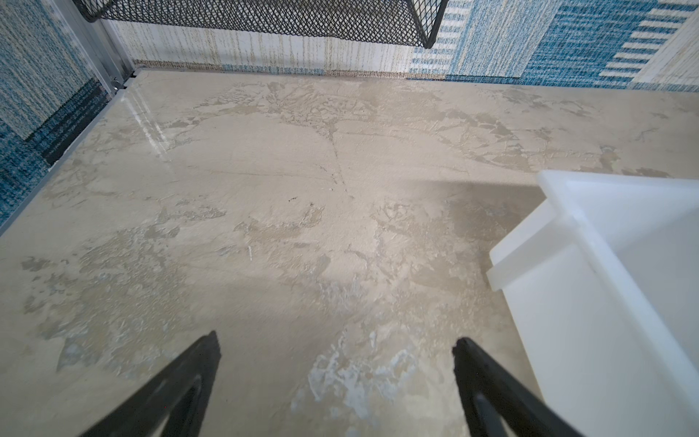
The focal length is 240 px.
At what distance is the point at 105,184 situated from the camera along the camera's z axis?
21.8cm

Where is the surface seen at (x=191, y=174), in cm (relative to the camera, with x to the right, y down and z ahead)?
(-13.7, -3.2, 22.9)

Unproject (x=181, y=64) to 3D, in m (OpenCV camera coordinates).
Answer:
(-0.226, -0.199, 0.353)

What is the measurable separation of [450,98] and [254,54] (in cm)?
28.4

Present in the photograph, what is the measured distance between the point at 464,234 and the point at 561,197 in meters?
0.082

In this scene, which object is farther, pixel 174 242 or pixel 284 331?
pixel 174 242

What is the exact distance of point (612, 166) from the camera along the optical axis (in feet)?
0.884

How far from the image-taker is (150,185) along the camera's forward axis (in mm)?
219

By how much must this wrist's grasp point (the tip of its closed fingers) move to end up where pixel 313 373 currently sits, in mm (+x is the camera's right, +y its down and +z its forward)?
(-14, 39, 52)

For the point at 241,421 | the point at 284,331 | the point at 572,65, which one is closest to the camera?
the point at 241,421

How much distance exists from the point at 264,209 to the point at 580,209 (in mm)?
207

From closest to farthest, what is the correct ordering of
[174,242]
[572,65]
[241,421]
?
[241,421] < [174,242] < [572,65]

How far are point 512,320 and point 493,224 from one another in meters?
0.076

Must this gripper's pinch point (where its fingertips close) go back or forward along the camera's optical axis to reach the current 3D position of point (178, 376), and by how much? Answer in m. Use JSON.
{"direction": "back", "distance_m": 0.017}

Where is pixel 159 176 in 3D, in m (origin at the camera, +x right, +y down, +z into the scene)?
(-0.164, -0.030, 0.226)

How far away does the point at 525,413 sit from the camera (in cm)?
6.3

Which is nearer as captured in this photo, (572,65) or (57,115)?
(57,115)

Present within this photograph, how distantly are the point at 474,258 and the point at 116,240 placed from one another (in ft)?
0.913

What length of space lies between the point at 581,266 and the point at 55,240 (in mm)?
336

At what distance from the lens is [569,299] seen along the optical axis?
4.88 inches

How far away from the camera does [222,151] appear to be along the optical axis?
249 millimetres

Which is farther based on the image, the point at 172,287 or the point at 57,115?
the point at 57,115

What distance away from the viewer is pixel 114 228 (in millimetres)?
193

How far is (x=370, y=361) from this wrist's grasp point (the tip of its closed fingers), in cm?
7.0

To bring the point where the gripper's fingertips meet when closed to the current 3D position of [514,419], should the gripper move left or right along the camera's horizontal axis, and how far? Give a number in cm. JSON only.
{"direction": "right", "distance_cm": 4.9}

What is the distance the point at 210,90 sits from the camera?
1.024ft

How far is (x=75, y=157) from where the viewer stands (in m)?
0.236
